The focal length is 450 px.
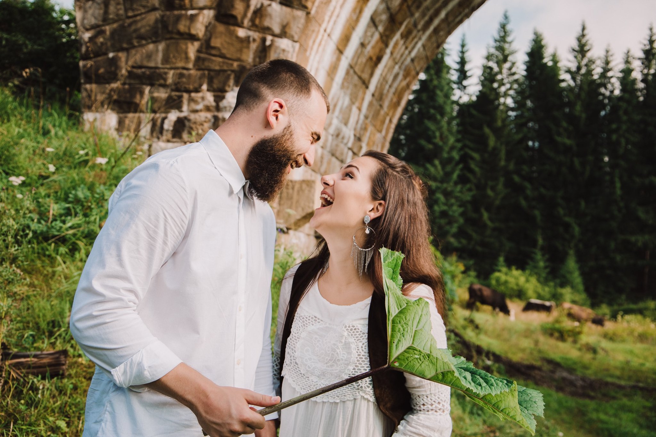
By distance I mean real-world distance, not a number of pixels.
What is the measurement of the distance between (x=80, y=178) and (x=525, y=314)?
11538mm

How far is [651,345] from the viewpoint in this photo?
1016cm

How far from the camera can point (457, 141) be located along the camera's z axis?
23.0 m

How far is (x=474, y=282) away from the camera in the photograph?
57.2ft

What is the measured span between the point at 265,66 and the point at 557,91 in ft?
80.2

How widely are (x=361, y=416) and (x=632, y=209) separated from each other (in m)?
21.0

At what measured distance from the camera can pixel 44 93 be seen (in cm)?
508

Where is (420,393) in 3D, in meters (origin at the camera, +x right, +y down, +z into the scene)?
(0.30, 0.58, 1.47)

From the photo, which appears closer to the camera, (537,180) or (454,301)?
(454,301)

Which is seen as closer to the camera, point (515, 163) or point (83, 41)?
point (83, 41)

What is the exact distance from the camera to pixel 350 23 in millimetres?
4656

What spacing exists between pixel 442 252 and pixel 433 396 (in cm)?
1895

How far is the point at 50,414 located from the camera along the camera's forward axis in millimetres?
2236

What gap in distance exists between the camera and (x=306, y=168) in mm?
4465

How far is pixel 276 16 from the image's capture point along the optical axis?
393cm

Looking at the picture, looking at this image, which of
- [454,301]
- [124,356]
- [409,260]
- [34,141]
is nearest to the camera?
[124,356]

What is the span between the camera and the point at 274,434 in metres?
1.69

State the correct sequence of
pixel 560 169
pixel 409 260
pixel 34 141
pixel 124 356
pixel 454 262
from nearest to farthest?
pixel 124 356 < pixel 409 260 < pixel 34 141 < pixel 454 262 < pixel 560 169

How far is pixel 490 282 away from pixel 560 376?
9407 millimetres

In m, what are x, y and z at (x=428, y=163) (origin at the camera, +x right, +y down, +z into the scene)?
(5.04, -2.79, 22.42)

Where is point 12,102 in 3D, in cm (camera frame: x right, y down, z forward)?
(-295, -108, 417)

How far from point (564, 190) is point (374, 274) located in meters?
21.4

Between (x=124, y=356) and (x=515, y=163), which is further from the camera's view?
(x=515, y=163)
